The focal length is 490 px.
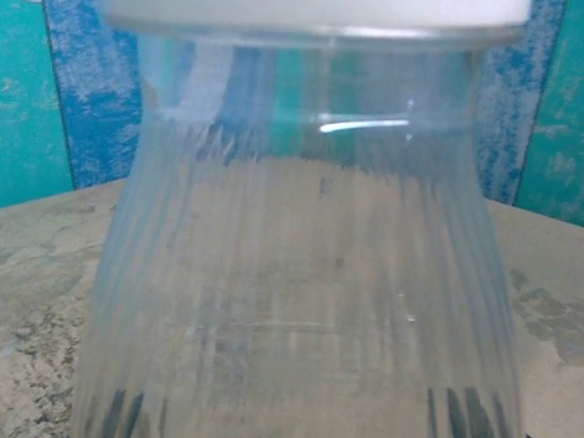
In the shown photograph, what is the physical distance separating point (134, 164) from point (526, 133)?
0.45 m

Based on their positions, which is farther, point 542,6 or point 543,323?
point 542,6

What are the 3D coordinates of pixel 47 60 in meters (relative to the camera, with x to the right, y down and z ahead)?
(-0.231, -0.150, 0.465)

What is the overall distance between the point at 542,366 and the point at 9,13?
1.647 ft

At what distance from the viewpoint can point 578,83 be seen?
0.51 m

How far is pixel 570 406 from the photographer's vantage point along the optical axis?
0.827 ft

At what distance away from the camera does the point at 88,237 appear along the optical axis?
0.40 metres

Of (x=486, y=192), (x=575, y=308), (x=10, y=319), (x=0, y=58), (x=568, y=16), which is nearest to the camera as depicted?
(x=10, y=319)

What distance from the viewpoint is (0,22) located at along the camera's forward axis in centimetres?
42.9

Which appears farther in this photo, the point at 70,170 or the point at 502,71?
the point at 502,71

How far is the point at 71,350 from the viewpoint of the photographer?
27.4cm

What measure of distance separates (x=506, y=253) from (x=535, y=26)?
26.7cm

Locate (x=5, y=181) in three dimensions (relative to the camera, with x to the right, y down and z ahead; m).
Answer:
(-0.275, -0.035, 0.464)

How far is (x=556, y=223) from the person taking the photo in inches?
19.10

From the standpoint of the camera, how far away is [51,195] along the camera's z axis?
499 mm

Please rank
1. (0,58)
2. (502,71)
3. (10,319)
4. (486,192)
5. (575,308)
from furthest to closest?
1. (486,192)
2. (502,71)
3. (0,58)
4. (575,308)
5. (10,319)

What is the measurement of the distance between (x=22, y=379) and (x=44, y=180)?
0.29 metres

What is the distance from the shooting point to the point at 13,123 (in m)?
0.46

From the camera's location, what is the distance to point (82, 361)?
261 mm

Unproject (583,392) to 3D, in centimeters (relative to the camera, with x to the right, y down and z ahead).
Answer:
(16.3, 9.7, 26.3)

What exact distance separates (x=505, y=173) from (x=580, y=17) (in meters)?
0.17

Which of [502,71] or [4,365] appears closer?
[4,365]

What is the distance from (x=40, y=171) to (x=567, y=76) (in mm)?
550
